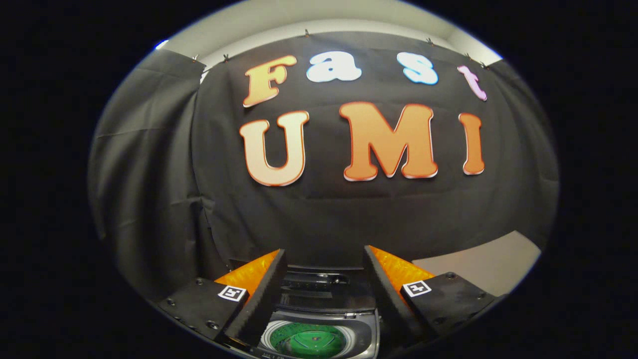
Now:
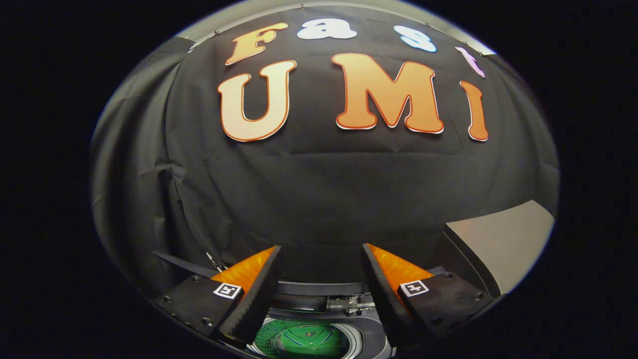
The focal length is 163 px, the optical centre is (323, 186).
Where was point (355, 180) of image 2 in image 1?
[359, 219]
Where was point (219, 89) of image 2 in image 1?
[241, 132]
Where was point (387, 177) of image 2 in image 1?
[385, 216]
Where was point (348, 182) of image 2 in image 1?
[353, 221]
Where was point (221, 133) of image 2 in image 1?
[247, 175]
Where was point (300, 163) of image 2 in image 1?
[315, 206]
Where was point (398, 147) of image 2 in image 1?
[396, 192]
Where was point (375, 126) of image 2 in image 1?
[375, 177]
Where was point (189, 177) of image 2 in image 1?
[218, 209]
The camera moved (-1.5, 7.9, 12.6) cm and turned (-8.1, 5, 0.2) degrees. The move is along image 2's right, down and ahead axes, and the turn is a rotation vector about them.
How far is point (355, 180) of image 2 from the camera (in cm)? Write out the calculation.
Same point in image 1: (359, 219)
Lens distortion: too large to triangulate
Depth by eye ≈ 50.0 cm
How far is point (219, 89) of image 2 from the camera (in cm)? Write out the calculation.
Same point in image 1: (241, 132)
Lens distortion: too large to triangulate
Depth by eye ≈ 43.0 cm
